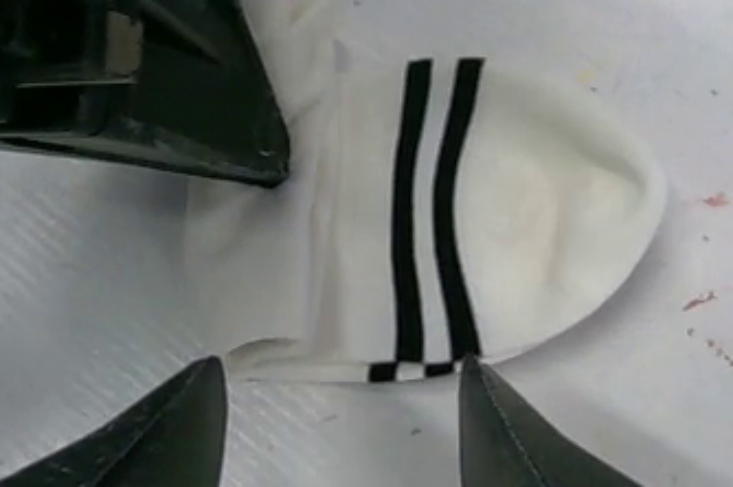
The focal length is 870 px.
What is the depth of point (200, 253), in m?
0.22
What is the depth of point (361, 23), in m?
0.24
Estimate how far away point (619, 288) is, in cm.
21.7
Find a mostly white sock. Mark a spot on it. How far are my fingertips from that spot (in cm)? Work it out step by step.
Where the fingertips would meet: at (338, 383), depth ~ 14.9 cm
Mostly white sock: at (466, 205), depth ~ 22.0 cm
Forward = object depth - fingertip depth = 22.0 - 14.9 = 7.1 cm
Right of the fingertips ~ 3.0 cm
Down from the fingertips ~ -3.7 cm
Straight-line distance = sqrt(forward**2 + right**2 + down**2) = sqrt(7.1**2 + 3.0**2 + (-3.7)**2) = 8.5 cm
